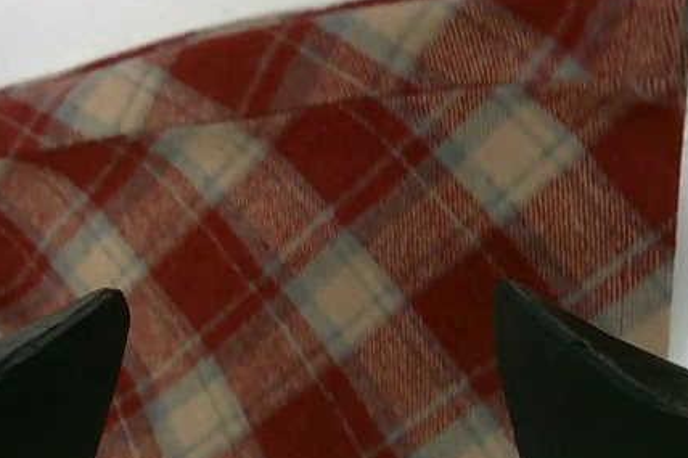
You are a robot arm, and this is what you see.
1. How much distance separates the camera from the cloth at pixel (311, 192)? Reply in plain English.
Looking through the camera, the cloth at pixel (311, 192) is about 27.3 cm away.
